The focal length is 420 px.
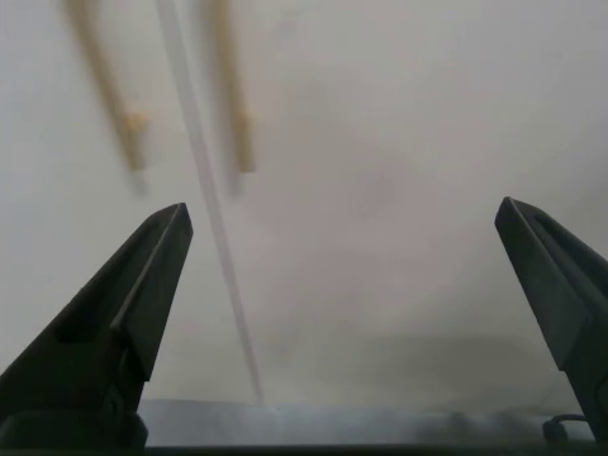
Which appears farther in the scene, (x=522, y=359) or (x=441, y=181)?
(x=522, y=359)

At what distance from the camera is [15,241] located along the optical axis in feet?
1.318

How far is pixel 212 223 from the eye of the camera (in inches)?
14.39

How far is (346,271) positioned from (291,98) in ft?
0.601

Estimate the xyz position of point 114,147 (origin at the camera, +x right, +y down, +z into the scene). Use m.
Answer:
(-0.143, -0.061, 0.316)

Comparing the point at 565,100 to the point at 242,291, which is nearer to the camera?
the point at 565,100

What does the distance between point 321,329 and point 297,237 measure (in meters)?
0.152

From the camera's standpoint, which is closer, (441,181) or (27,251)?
(441,181)

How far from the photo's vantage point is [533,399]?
55.8 centimetres

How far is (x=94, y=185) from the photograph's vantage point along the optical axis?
34.4 centimetres

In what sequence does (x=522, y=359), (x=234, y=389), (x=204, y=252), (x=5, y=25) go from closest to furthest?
(x=5, y=25), (x=204, y=252), (x=522, y=359), (x=234, y=389)

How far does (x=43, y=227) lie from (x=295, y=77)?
10.99 inches

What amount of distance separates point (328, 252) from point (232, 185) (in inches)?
4.29

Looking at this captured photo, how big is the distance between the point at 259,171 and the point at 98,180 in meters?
0.134

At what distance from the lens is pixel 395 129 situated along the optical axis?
0.946 ft

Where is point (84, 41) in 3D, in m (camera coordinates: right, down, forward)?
(-0.137, -0.117, 0.260)

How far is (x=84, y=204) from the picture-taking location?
36.0 centimetres

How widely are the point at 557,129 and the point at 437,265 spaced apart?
6.09 inches

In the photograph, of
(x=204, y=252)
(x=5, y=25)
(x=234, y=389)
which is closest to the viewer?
(x=5, y=25)

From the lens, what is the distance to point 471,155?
0.978ft

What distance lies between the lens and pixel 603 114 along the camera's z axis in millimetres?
269

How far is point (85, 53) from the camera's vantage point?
266mm

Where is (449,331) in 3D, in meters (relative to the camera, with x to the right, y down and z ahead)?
(0.163, 0.116, 0.457)
